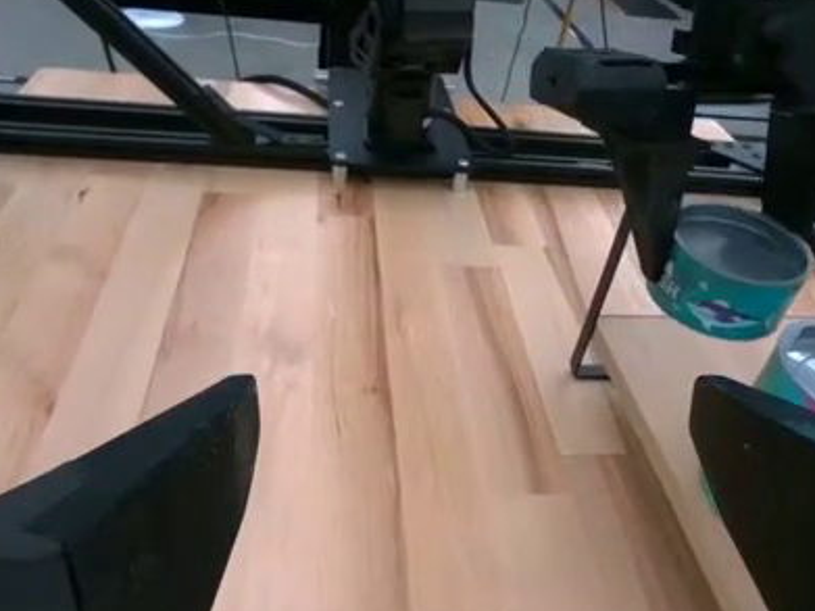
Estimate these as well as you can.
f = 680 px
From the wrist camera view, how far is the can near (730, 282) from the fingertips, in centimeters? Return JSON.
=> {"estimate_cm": 21.5}
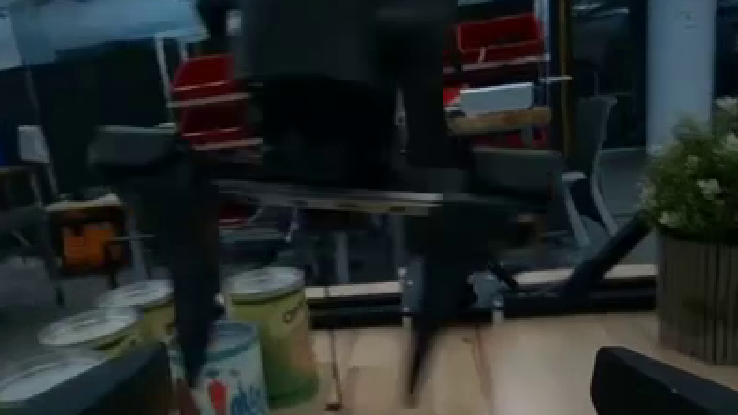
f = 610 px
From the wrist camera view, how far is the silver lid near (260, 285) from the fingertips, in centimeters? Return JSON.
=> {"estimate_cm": 37.1}
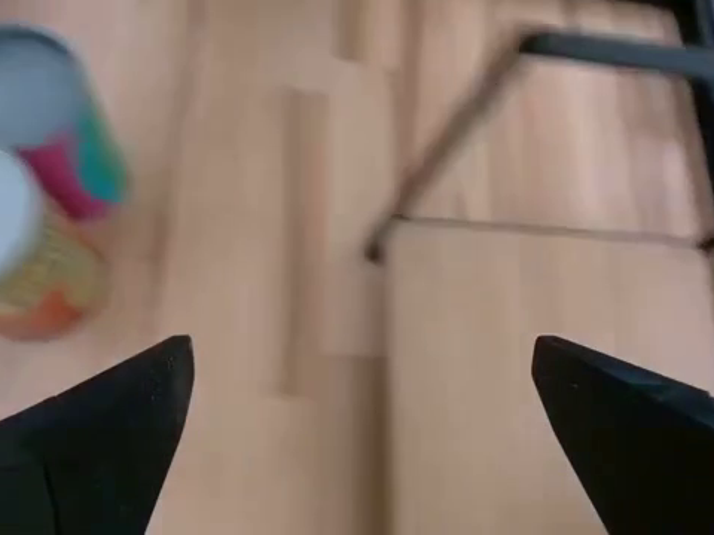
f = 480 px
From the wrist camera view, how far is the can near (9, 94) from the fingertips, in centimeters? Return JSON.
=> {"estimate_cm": 20.8}
